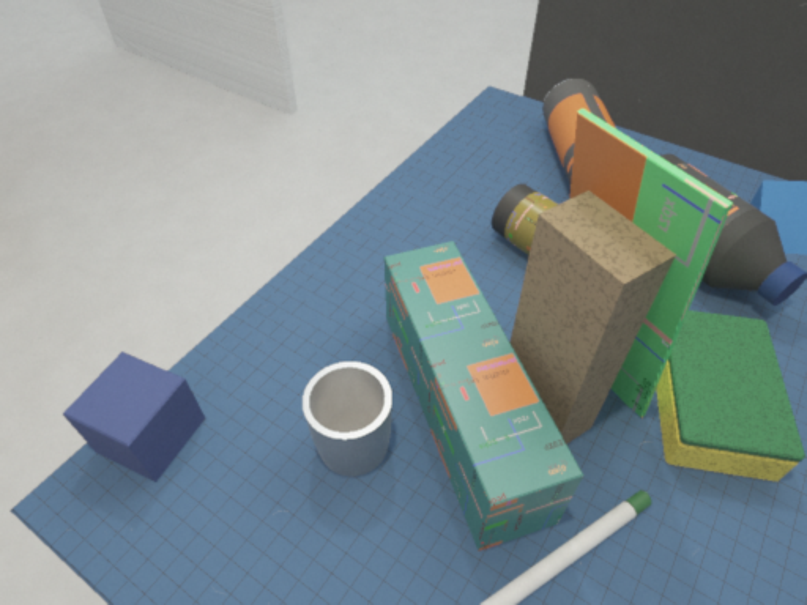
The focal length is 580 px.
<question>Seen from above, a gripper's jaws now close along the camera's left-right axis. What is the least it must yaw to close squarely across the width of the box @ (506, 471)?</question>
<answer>~18 deg</answer>
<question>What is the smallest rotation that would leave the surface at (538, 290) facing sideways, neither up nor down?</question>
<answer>~0 deg</answer>
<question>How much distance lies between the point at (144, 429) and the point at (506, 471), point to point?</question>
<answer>~195 millimeters</answer>
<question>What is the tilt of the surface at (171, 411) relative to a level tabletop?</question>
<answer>~90 deg</answer>
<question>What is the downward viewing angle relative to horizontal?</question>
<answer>~49 deg</answer>
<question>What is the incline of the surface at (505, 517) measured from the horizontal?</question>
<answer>~90 deg</answer>
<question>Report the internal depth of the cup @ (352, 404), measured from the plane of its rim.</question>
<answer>~47 millimeters</answer>
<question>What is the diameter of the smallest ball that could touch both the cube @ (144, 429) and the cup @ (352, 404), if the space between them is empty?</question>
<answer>~73 millimeters</answer>
